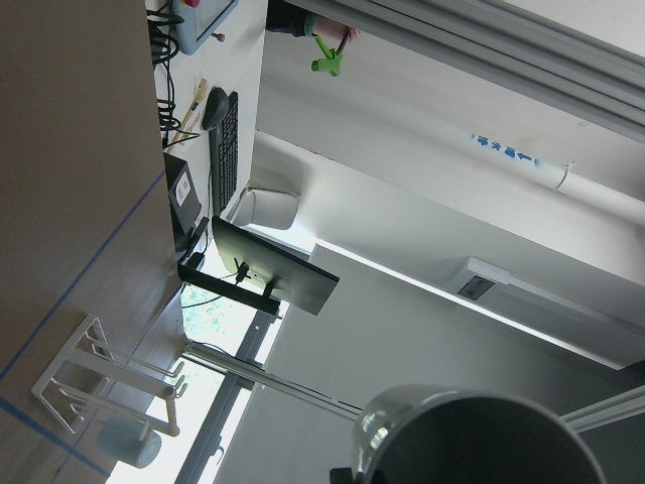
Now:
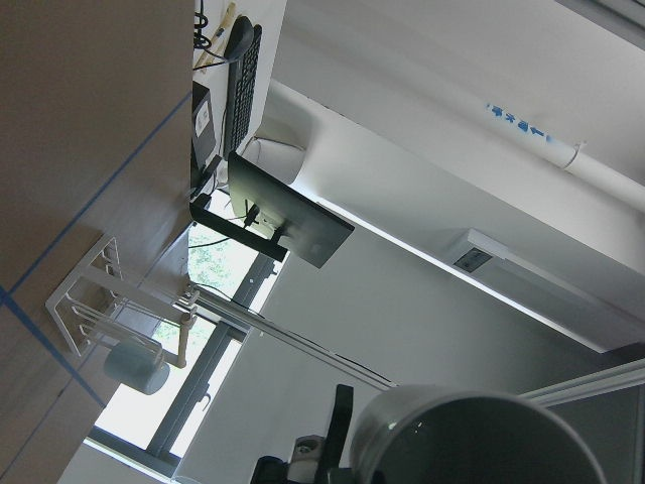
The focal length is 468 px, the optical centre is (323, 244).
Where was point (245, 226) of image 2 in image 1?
[237, 282]
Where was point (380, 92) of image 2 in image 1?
[366, 133]
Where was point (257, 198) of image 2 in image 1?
[245, 256]
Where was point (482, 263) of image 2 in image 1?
[485, 290]
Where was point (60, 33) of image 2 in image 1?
[20, 150]
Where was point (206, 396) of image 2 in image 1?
[219, 450]
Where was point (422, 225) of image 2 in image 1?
[422, 257]
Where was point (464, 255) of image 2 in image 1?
[466, 284]
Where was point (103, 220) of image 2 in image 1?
[85, 302]
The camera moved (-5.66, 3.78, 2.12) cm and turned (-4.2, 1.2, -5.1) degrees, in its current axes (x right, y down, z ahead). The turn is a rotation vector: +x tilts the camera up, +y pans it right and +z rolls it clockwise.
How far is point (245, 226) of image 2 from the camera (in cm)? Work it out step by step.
Match in image 1: (237, 282)
Lens distortion: small
Without the rotation = (237, 282) rotated by (4.2, -1.2, 5.1) degrees = (226, 240)
Shift in x = 226 - 245 = -19 px
Pixels from centre = 226 - 323 = -97 px
Depth = (focal length × move right - pixels from centre × move ahead) / shift = (468 × (-5.66) - (-97) × 2.12) / (-19) = (-2648.88 - (-205.64)) / (-19) = -2443.24 / (-19) = 128.6 cm
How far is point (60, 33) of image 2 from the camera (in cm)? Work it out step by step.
Match in image 1: (20, 150)
Lens distortion: small
Without the rotation = (20, 150) rotated by (4.2, -1.2, 5.1) degrees = (11, 84)
Shift in y = 84 - 33 = 51 px
Pixels from centre = 84 - 244 = -160 px
Depth = (focal length × move down - pixels from centre × move ahead) / shift = (468 × 3.78 - (-160) × 2.12) / 51 = (1769.04 - (-339.2)) / 51 = 2108.24 / 51 = 41.3 cm
